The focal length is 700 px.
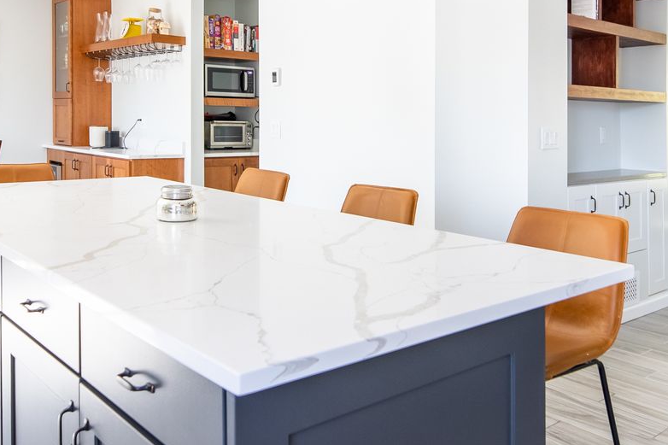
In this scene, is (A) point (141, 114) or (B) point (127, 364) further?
(A) point (141, 114)

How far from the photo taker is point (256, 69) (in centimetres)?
595

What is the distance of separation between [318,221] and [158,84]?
4083 millimetres

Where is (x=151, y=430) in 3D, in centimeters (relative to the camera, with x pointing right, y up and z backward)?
(-28, -30, -109)

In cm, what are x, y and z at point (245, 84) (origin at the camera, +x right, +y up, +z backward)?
(-75, 118, -574)

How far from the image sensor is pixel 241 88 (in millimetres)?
5716

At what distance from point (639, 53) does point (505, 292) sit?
4.08m

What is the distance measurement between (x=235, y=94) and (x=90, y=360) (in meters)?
4.61

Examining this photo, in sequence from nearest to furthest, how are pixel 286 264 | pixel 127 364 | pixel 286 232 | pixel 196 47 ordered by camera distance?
pixel 127 364 < pixel 286 264 < pixel 286 232 < pixel 196 47

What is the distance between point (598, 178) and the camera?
14.0 feet

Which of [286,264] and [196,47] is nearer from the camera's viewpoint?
[286,264]

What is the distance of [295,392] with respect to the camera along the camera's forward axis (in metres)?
0.96

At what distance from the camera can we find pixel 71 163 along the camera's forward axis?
19.2 feet

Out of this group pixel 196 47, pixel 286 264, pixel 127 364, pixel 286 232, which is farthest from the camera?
pixel 196 47

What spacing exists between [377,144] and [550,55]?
104 cm

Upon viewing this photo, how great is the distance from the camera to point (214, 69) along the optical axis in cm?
549

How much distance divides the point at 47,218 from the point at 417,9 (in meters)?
2.33

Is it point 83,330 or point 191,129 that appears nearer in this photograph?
point 83,330

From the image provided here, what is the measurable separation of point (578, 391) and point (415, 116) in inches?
59.7

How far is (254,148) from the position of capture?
596cm

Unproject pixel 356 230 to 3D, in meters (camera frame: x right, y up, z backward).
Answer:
(0.06, -0.01, -1.88)

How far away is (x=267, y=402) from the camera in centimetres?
93

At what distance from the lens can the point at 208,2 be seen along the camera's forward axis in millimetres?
6325
